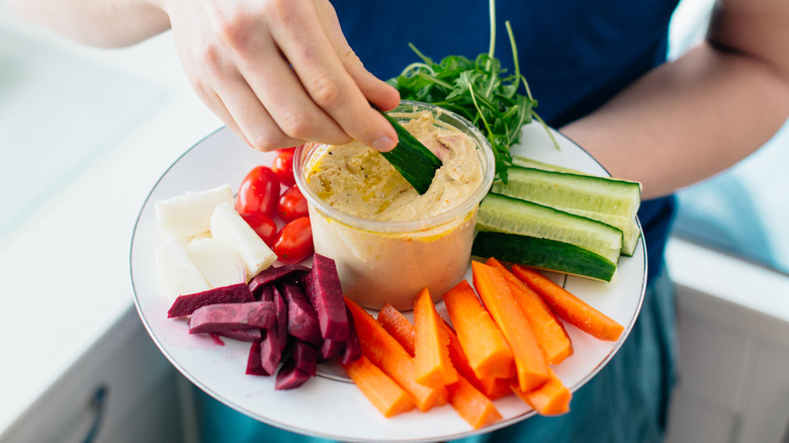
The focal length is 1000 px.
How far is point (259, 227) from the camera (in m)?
0.595
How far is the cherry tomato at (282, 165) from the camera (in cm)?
64.3
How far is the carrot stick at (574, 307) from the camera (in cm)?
53.5
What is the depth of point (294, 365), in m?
0.505
